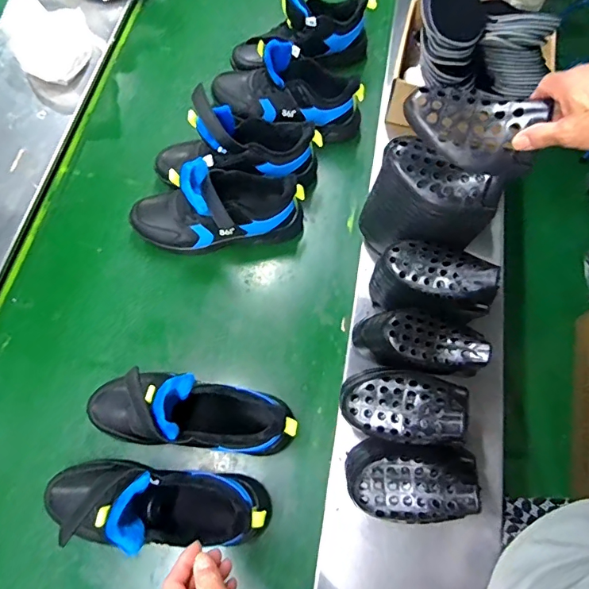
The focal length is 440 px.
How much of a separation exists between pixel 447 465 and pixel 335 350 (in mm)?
269

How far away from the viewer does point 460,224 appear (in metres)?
0.64

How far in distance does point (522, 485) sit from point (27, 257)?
1376mm

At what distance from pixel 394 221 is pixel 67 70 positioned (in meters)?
0.69

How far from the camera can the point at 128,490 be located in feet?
1.61

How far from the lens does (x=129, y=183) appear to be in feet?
2.67

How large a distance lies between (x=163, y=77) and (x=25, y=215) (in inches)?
15.83

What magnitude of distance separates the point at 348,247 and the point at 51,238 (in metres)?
0.51

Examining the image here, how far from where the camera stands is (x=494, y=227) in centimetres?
76.8

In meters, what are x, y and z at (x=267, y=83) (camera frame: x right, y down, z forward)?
(-0.049, -0.385, 0.810)

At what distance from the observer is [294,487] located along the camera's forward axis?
25.25 inches

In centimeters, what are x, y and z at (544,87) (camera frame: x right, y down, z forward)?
(26.1, -21.6, 46.3)

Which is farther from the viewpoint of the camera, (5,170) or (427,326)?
(5,170)

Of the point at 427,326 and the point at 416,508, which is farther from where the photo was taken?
the point at 427,326

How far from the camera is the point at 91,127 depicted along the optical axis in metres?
0.89

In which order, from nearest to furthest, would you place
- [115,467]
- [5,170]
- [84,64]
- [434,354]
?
[434,354] → [115,467] → [5,170] → [84,64]

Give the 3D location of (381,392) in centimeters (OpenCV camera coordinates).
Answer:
(10.1, 11.4, 51.5)

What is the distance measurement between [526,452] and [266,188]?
3.710ft

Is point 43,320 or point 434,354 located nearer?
point 434,354

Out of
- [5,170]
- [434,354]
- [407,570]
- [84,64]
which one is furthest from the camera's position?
[84,64]

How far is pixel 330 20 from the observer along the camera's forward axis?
87.8 centimetres

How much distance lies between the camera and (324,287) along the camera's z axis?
75.3cm

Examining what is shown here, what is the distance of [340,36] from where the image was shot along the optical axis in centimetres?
89.1
